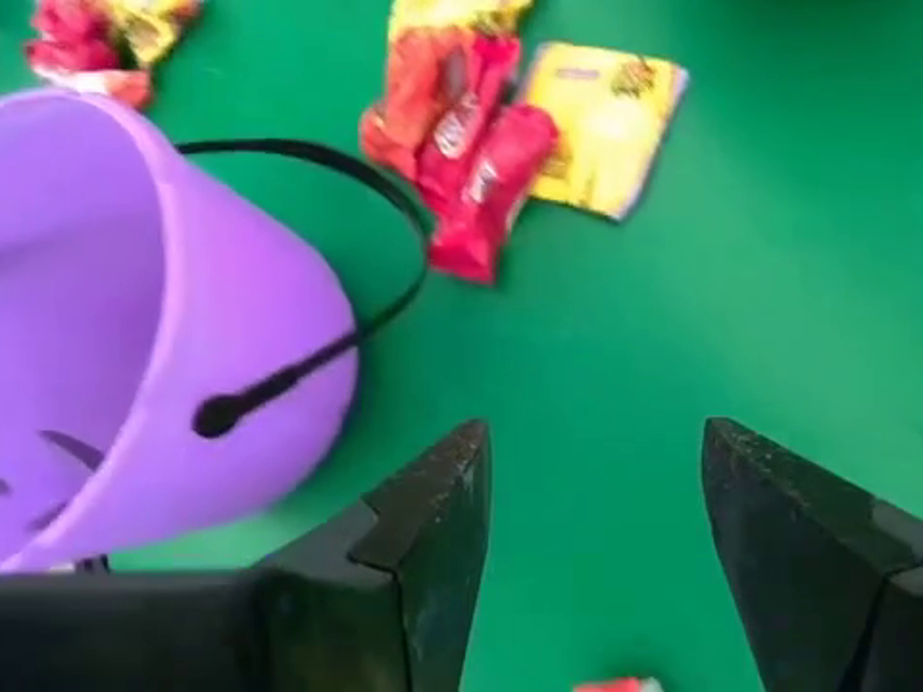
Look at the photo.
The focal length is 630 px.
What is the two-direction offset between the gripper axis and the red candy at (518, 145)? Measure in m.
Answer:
0.021 metres left / 0.040 metres up
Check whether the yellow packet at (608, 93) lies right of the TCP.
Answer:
yes
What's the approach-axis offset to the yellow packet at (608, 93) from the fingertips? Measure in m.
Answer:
0.220 metres
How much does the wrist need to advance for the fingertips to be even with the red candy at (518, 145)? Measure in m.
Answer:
0.202 metres
